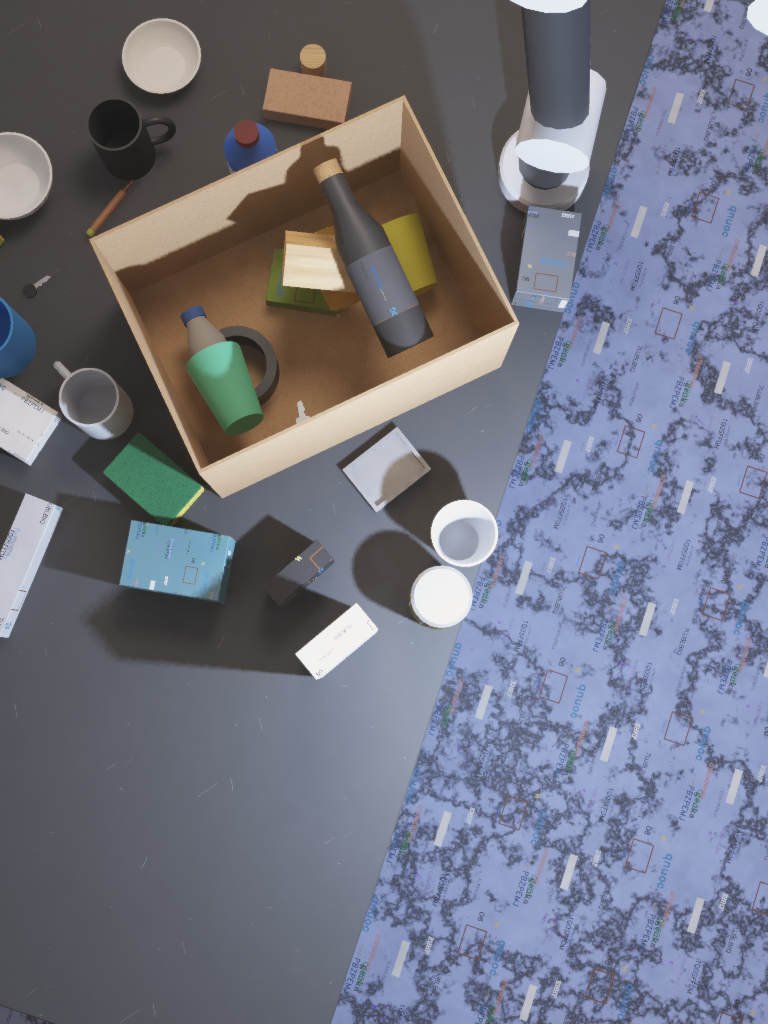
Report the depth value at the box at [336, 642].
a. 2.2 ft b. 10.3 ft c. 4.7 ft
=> c.
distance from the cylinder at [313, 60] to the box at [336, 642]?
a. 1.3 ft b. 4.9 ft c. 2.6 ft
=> c.
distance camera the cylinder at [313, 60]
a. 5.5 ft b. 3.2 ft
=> a.
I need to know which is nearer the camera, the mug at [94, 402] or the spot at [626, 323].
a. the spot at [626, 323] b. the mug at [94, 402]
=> b.
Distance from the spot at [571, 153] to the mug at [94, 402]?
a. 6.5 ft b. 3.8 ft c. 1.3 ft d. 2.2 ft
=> d.
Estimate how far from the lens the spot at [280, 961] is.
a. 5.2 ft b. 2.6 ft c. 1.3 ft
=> a.
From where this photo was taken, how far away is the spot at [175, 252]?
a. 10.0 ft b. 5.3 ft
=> b.
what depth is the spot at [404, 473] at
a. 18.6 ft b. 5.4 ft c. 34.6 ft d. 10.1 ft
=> b.
